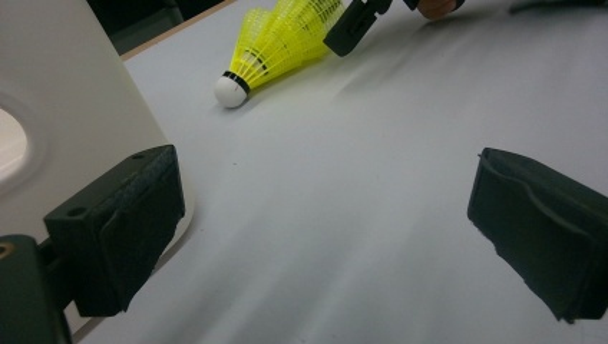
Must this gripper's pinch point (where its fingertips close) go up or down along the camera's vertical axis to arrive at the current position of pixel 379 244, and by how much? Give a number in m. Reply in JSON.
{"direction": "down", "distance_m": 0.040}

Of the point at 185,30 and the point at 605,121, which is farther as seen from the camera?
the point at 185,30

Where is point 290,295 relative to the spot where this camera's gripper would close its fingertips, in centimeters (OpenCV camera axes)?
(-1.1, 6.2, 3.6)

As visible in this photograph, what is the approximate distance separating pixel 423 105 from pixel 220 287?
18.1 cm

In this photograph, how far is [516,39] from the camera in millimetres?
266

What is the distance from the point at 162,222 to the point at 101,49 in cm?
8.9

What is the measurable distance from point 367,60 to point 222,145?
6.08 inches

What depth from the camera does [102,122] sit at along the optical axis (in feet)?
0.415

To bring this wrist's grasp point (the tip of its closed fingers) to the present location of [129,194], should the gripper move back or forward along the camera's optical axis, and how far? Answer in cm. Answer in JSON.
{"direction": "back", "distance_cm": 3.7}

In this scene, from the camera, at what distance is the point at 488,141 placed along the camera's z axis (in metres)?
0.188

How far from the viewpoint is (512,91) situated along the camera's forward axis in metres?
0.218

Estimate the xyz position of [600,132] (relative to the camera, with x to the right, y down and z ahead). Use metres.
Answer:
(0.169, -0.023, 0.177)

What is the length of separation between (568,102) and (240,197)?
0.219 m

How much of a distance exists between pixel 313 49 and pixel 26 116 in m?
0.227

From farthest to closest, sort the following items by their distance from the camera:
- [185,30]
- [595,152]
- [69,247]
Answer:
[185,30], [595,152], [69,247]

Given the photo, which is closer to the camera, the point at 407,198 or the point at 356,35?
the point at 407,198

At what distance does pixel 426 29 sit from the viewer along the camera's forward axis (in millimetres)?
311

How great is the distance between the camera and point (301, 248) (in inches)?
6.30

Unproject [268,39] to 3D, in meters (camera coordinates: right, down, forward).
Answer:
(-0.030, -0.112, 0.261)

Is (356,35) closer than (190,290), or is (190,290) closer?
(190,290)

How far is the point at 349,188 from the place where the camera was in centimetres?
18.3

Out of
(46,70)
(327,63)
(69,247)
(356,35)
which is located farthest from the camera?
(327,63)

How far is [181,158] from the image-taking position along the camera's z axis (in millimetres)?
234

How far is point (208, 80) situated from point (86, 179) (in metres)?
0.221

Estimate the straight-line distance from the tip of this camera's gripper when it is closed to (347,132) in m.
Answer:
0.117

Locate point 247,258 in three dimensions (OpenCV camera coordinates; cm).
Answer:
(-2.9, 4.5, 16.1)

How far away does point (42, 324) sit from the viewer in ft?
0.150
